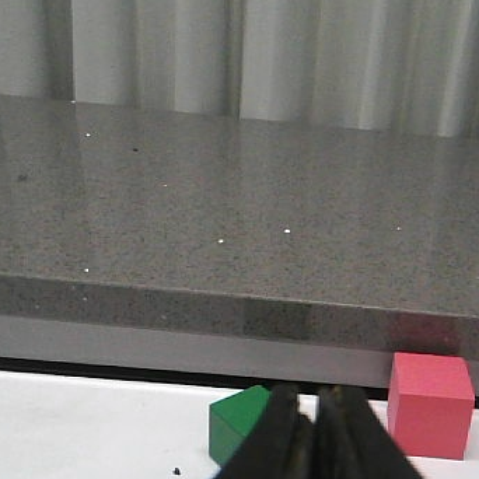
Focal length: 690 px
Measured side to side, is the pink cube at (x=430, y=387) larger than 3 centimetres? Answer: Yep.
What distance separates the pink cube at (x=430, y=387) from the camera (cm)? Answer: 53.7 centimetres from the camera.
